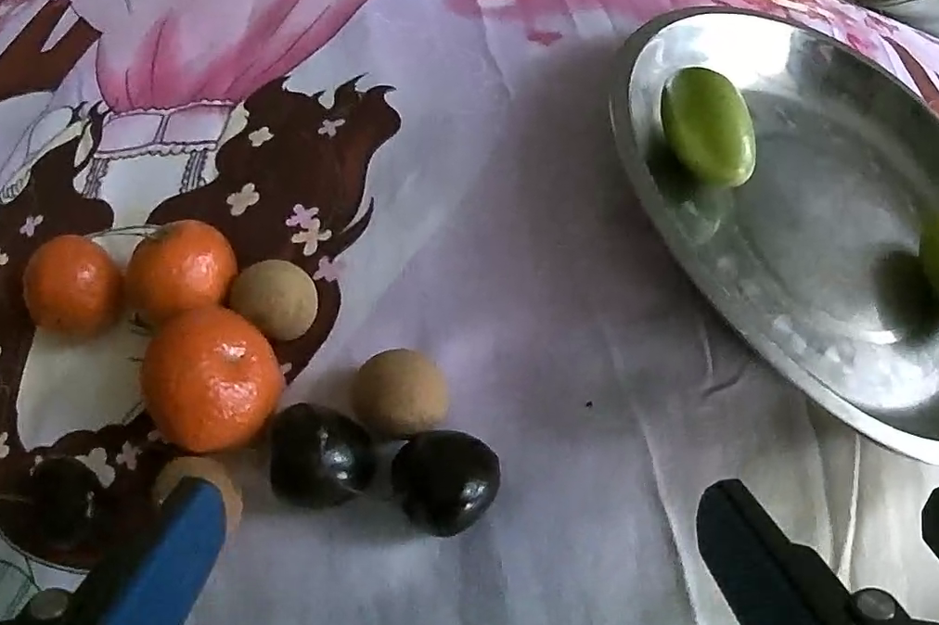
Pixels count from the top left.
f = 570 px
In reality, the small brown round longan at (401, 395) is 2.7 centimetres wide.
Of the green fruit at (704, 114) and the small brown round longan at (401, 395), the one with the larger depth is the green fruit.
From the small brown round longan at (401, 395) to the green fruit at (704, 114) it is 15.6 centimetres.
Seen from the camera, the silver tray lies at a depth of 20.3 centimetres.
